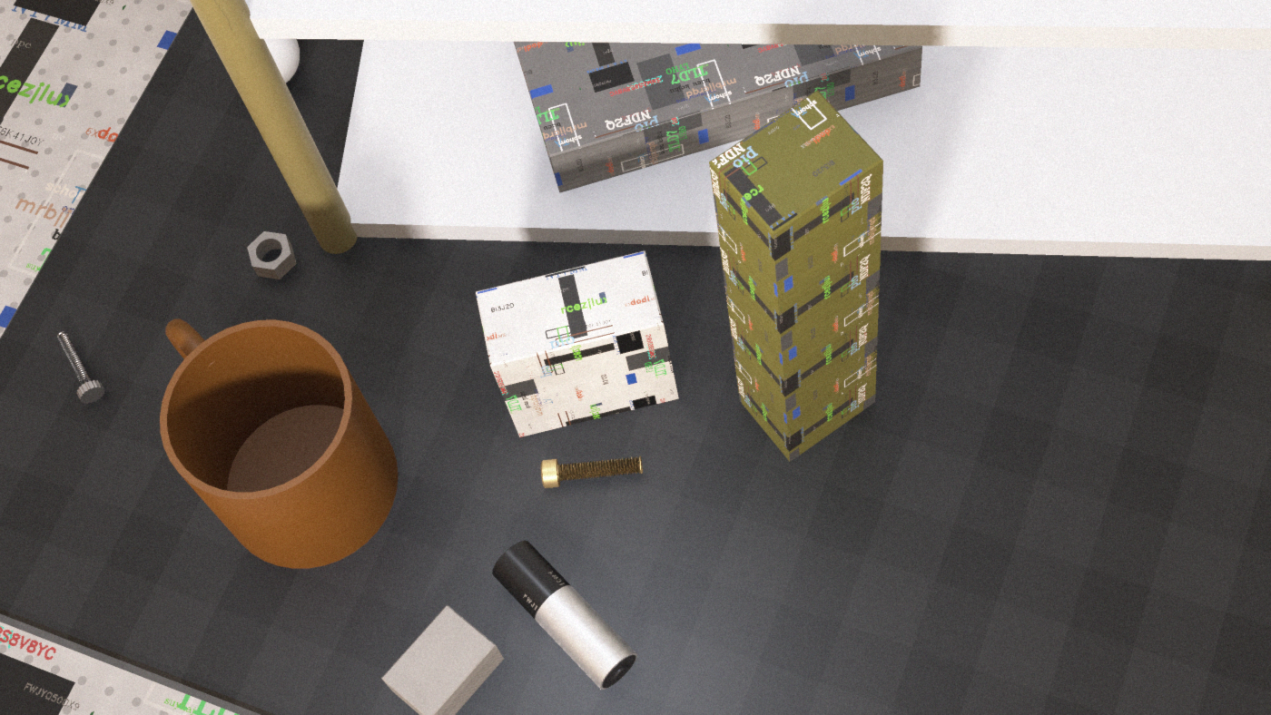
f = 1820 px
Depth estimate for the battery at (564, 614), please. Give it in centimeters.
76.1 centimeters
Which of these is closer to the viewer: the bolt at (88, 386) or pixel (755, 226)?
pixel (755, 226)
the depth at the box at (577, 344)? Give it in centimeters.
75.3 centimeters
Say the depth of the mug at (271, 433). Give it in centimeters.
83.0 centimeters
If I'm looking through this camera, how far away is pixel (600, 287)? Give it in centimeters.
76.2 centimeters
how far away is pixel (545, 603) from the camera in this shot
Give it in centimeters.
76.4 centimeters
